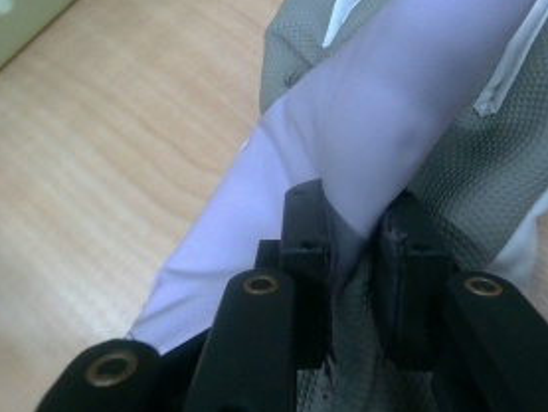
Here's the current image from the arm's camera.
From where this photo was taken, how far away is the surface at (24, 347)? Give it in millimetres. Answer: 148 mm.
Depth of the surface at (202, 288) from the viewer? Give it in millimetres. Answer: 109 mm.
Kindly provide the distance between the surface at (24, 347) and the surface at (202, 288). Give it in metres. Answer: 0.080 m.
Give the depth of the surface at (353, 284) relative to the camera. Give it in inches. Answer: 3.6 in.
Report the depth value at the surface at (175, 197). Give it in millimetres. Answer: 155 mm.
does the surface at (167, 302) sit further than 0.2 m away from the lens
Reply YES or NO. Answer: NO.
